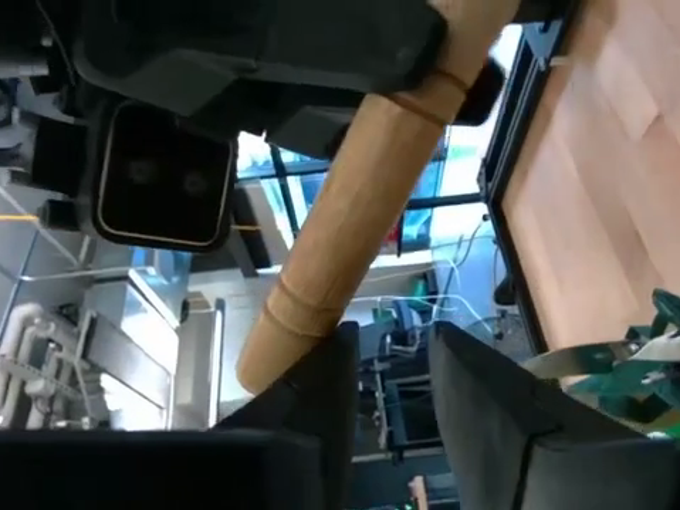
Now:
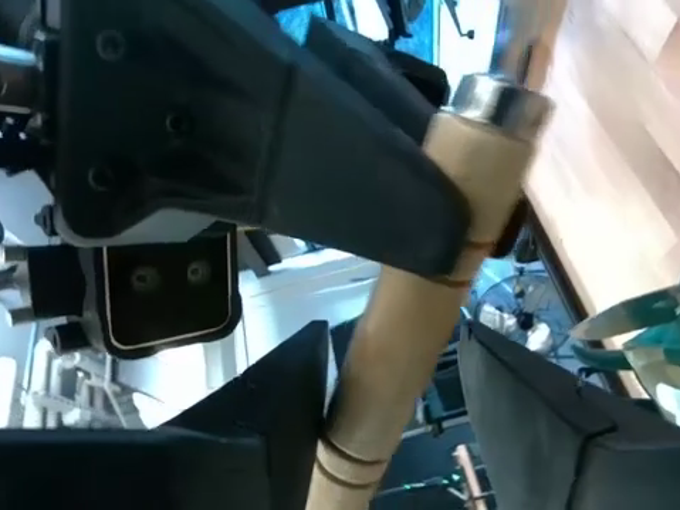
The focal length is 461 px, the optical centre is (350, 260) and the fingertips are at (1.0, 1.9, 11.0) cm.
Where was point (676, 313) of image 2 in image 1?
[612, 365]
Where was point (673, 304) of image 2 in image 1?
[611, 357]
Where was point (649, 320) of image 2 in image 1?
[590, 368]
